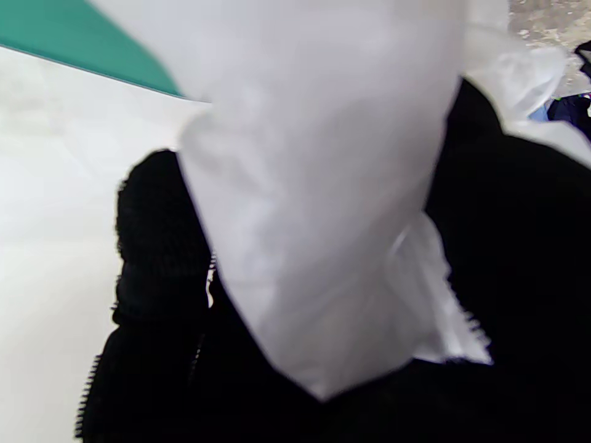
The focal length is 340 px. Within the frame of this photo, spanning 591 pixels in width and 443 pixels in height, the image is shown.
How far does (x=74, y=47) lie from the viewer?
9.20 inches

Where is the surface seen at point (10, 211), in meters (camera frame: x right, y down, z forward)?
(-0.295, -0.010, 0.357)

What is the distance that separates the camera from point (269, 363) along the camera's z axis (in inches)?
3.21

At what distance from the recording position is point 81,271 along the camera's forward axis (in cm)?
40.2

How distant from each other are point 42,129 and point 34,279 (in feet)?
0.535

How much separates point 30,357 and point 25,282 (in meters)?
0.080

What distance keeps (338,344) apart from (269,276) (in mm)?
23

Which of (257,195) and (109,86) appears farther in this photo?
(109,86)

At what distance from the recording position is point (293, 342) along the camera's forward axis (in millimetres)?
80

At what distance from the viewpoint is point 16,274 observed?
361 millimetres

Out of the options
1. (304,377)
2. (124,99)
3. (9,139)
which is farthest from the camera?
(124,99)

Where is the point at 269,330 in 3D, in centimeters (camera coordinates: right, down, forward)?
(-0.6, 2.6, 8.0)

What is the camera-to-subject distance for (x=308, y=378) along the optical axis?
0.261ft

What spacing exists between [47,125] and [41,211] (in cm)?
9.5

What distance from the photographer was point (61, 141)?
1.276ft

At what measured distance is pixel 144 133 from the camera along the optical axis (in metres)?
0.454

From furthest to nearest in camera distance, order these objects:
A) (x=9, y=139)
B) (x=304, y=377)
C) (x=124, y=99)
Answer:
(x=124, y=99) > (x=9, y=139) > (x=304, y=377)

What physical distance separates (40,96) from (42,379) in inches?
12.18

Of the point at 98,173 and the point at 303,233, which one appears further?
the point at 98,173

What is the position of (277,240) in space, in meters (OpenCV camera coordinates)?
(-0.004, 0.004, 0.081)

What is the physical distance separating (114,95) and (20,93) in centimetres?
9.6

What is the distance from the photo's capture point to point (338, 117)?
8.2cm
